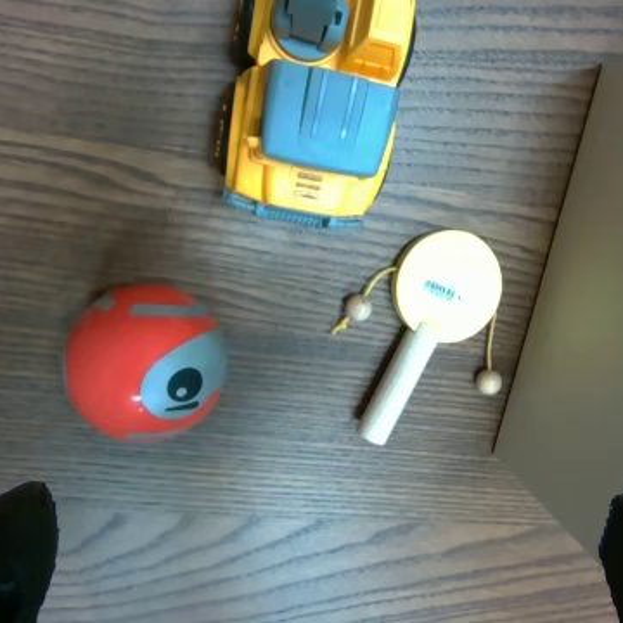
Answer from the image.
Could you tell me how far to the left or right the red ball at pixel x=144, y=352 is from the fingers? 2.4 in left
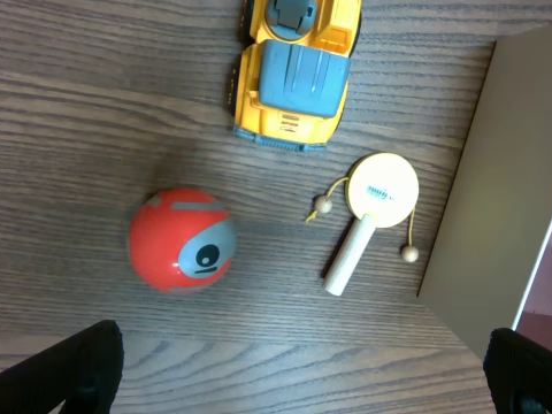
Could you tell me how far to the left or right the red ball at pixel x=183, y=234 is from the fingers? 2.4 in left
